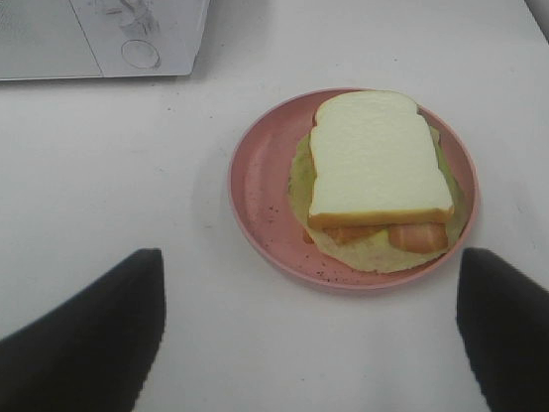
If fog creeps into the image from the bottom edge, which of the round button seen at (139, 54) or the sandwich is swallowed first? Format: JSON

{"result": "the sandwich"}

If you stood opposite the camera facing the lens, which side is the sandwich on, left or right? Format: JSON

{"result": "left"}

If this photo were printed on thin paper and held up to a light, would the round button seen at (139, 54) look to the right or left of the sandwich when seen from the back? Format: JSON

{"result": "right"}

